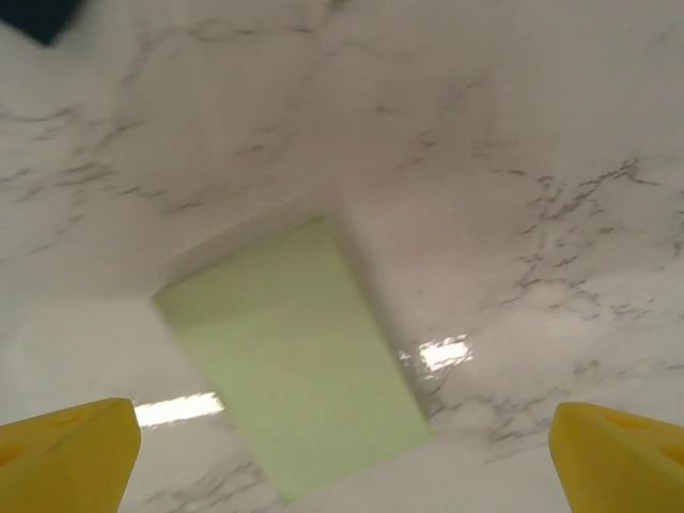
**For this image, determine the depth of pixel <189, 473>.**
0.138 metres

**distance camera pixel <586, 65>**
0.108 metres

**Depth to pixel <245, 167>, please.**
0.112 metres

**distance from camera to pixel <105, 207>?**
0.114 metres

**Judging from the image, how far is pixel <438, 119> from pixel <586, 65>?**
0.040 metres

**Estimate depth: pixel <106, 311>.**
0.122 metres

